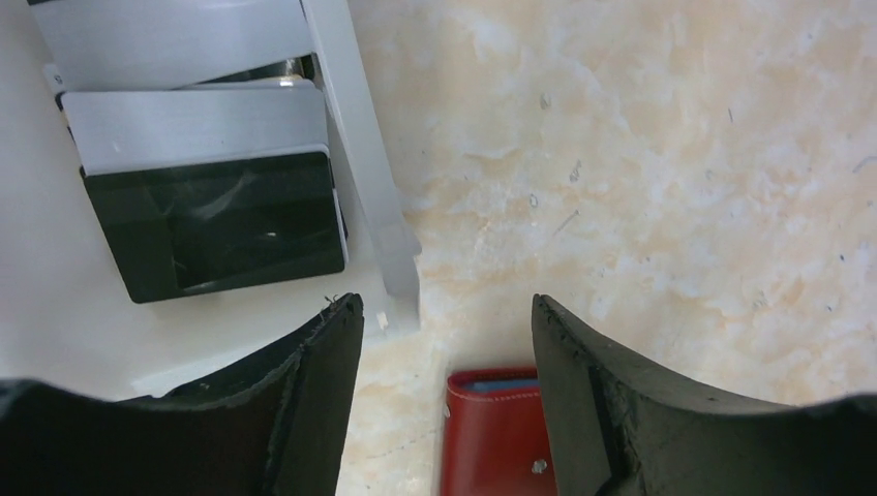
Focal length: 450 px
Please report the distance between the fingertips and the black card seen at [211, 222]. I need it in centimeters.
Around 9.9 centimeters, I'd say.
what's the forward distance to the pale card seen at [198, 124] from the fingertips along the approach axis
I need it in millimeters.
60 millimeters in the pointing direction.
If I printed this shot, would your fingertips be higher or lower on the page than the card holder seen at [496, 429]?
The fingertips are higher in the shot.
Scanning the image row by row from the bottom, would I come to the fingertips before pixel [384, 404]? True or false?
False.
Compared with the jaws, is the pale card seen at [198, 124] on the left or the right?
Pretty sure it's left.
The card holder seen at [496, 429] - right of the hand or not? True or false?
true
